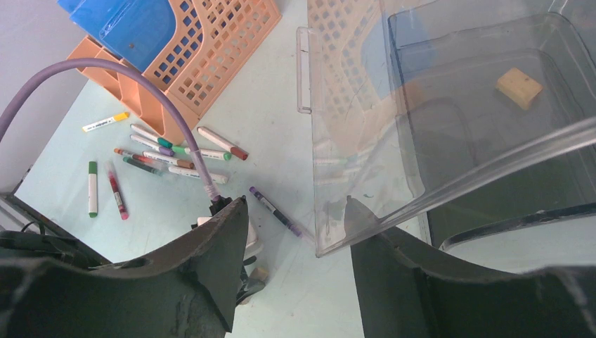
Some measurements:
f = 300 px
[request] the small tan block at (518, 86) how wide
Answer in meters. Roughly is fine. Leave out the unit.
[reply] 0.04
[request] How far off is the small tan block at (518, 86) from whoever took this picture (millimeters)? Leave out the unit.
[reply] 286
